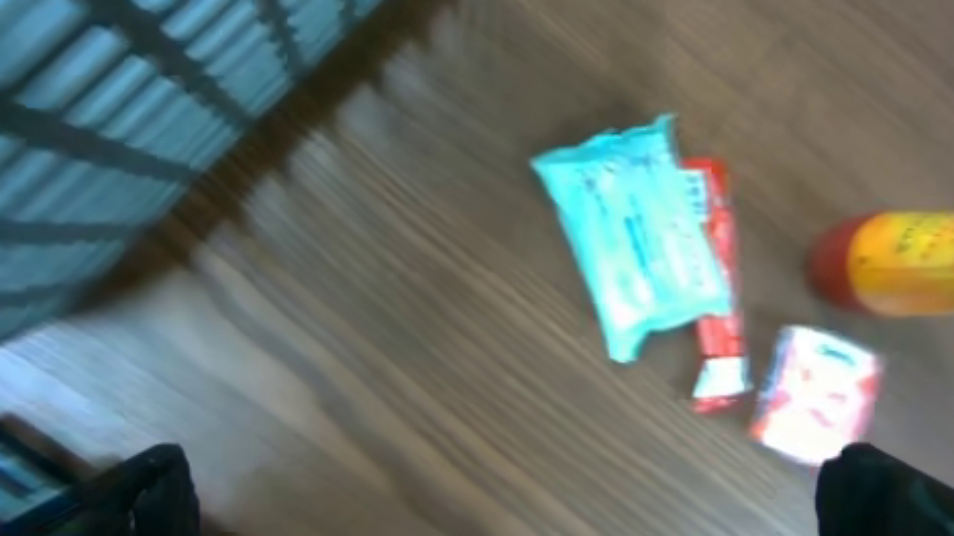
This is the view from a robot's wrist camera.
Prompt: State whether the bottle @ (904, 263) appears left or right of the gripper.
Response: right

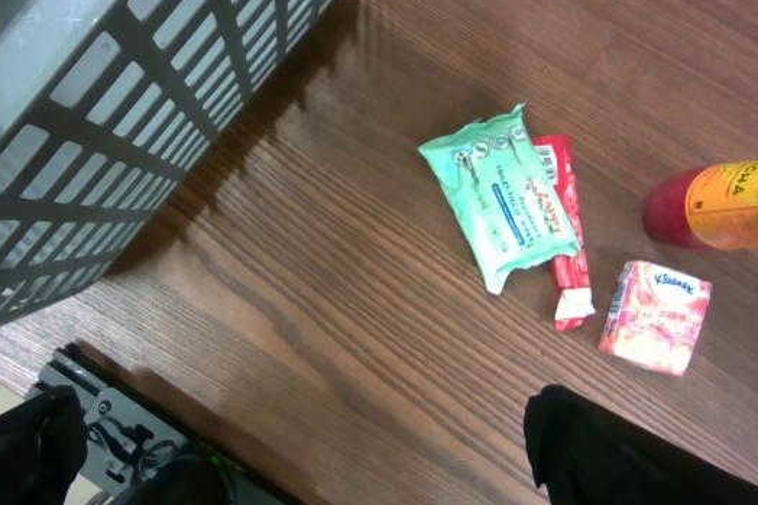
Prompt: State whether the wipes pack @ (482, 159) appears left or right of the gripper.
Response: right

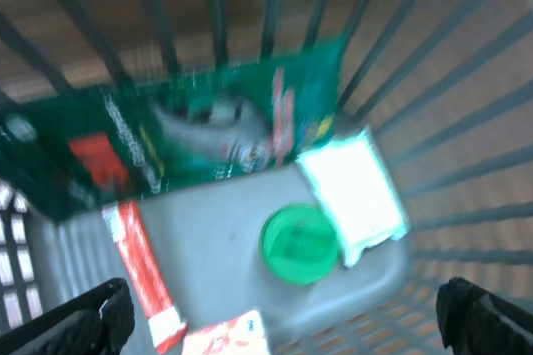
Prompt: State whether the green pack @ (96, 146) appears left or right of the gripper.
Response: left

